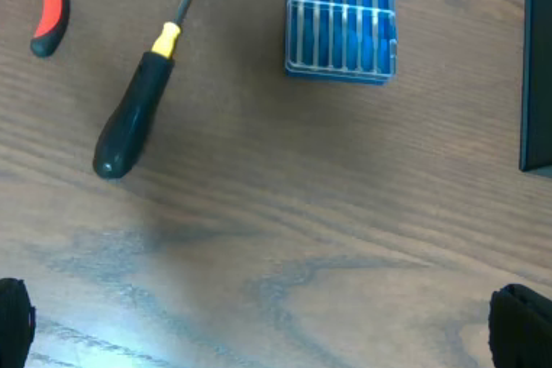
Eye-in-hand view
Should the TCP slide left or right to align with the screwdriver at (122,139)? Left
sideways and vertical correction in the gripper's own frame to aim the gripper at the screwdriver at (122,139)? Left: 0.077 meters, down: 0.041 meters
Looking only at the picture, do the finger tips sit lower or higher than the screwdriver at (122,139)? Lower
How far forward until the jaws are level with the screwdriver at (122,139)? Around 0.163 meters
